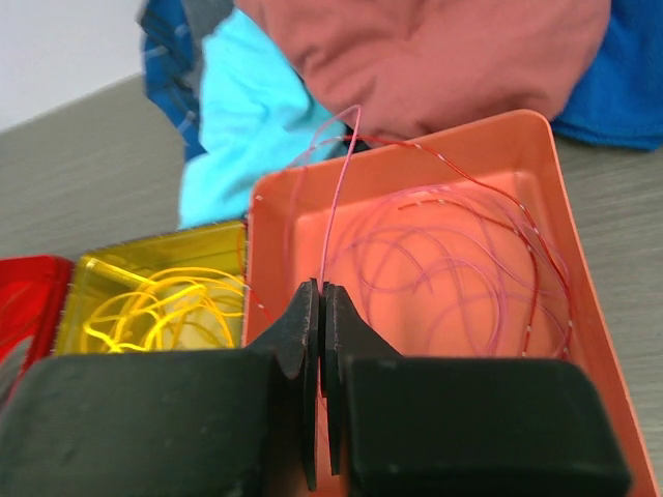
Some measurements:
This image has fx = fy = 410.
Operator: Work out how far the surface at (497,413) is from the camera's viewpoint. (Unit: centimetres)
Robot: 3.1 centimetres
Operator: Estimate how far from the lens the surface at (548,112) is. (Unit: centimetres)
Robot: 22.0 centimetres
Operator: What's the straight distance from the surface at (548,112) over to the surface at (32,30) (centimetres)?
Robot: 53.2 centimetres
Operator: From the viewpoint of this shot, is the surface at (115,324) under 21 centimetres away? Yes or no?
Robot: No
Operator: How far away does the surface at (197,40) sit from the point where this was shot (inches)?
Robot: 13.9 inches
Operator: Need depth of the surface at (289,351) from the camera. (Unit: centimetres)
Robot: 8.4 centimetres
